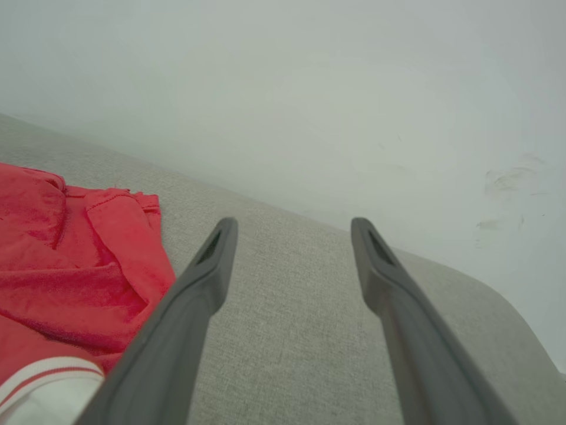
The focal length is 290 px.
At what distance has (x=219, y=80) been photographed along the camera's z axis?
55.0 centimetres

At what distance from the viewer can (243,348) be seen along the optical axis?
8.67 inches

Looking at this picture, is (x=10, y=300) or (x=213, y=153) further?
(x=213, y=153)

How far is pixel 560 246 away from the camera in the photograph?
21.76 inches

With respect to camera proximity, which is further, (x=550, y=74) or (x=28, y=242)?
(x=550, y=74)

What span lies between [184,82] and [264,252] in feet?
1.398

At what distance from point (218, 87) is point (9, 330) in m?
0.507

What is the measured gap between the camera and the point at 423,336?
0.209 feet

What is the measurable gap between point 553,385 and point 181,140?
2.292 ft

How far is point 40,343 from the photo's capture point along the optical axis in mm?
152

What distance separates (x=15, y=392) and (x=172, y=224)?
204 mm

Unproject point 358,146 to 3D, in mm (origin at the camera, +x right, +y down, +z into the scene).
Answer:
(145, -129, 550)

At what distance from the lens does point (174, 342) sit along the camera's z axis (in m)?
0.068

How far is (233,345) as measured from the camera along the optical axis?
0.220m

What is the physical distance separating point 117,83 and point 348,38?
474 millimetres

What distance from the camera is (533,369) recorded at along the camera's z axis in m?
0.290

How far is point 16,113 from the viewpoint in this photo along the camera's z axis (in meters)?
0.690

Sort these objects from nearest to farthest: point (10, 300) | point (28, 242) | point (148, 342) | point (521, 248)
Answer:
1. point (148, 342)
2. point (10, 300)
3. point (28, 242)
4. point (521, 248)

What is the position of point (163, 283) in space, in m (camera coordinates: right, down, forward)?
(-0.091, 0.054, 0.220)

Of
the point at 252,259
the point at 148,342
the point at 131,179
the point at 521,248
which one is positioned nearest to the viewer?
the point at 148,342

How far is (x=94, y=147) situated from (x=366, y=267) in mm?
501

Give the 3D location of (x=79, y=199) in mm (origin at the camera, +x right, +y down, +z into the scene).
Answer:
(-215, -14, 305)

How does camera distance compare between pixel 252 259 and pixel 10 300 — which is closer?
pixel 10 300
